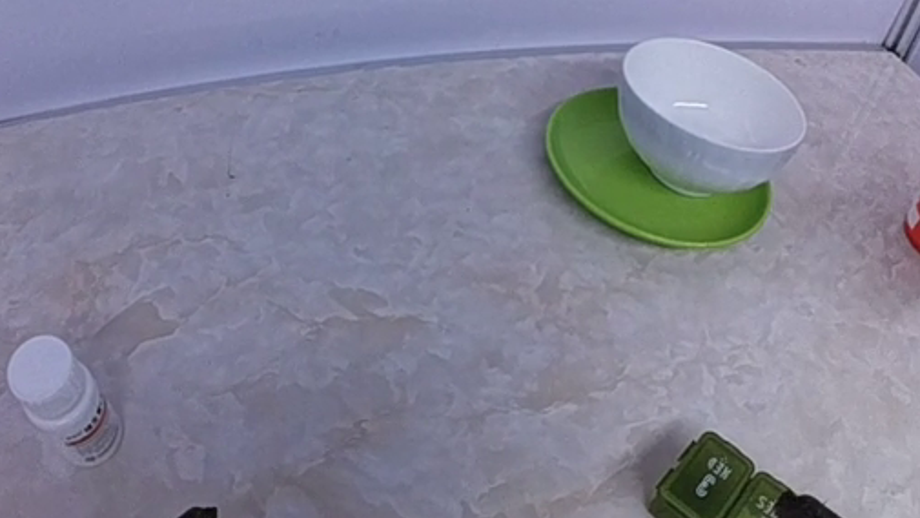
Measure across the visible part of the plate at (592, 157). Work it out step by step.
Real span ≈ 13.9 cm
Opposite edges: (551, 119), (741, 238)
Span in pixels = √((741 - 551)² + (238 - 119)²) = 224 px
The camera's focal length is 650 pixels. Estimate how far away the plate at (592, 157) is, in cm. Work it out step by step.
Depth = focal length · real span / span in pixels = 650 · 13.9 / 224 = 40.3 cm
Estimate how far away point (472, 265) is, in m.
0.337
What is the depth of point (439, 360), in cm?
29.3
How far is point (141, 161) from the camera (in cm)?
35.5
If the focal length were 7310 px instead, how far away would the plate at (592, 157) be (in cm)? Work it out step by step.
Depth = focal length · real span / span in pixels = 7310 · 13.9 / 224 = 453.6 cm
